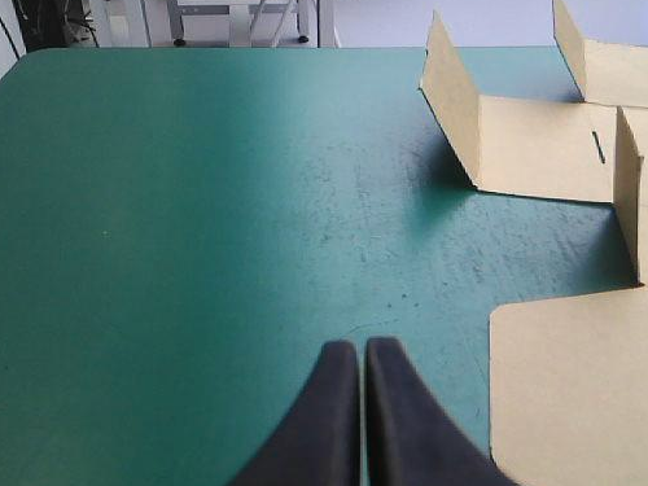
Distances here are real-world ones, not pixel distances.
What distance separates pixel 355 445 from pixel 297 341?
28.2 centimetres

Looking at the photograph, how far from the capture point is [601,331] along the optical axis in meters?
0.379

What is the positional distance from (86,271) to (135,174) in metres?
0.120

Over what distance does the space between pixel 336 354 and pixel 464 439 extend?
32mm

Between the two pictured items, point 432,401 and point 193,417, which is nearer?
point 432,401

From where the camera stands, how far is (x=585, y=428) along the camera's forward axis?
32.6 cm

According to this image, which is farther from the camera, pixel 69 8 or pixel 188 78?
pixel 69 8

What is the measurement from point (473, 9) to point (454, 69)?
99.44 inches

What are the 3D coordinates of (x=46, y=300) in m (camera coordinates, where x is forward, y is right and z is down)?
(0.410, -0.171, 0.035)

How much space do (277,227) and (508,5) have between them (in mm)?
2805

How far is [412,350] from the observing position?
0.370 meters

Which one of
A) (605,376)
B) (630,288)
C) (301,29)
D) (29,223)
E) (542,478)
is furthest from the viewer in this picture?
(301,29)

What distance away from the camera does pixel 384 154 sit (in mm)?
545

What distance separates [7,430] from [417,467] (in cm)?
31.6

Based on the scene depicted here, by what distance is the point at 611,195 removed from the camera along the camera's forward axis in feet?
1.622

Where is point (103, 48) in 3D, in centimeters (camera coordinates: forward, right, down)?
(74.0, -25.1, -22.2)

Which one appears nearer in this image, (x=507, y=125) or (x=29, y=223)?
(x=29, y=223)

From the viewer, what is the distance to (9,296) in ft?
1.354

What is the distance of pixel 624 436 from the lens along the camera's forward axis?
0.322 metres

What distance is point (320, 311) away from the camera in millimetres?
396

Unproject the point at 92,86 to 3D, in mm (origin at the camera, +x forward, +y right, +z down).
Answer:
(659, -233, -159)

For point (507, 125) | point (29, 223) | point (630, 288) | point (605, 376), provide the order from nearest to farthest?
point (605, 376)
point (630, 288)
point (29, 223)
point (507, 125)

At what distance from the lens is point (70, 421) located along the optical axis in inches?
13.31
